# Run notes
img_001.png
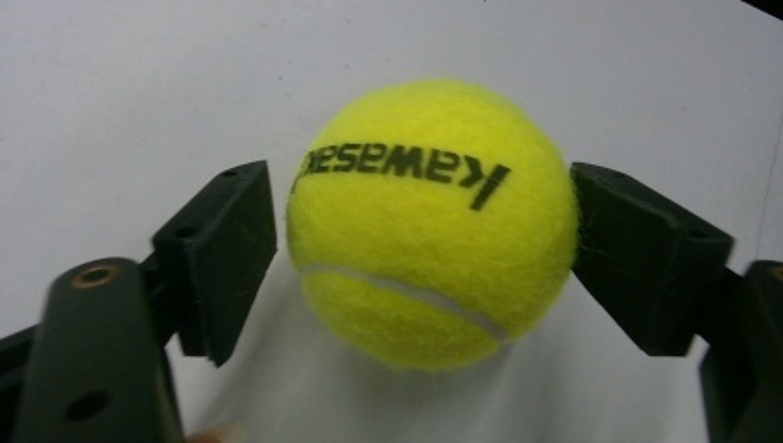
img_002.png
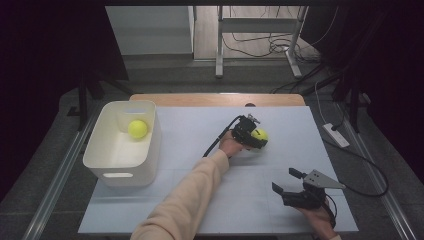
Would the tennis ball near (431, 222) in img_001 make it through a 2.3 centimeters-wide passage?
no
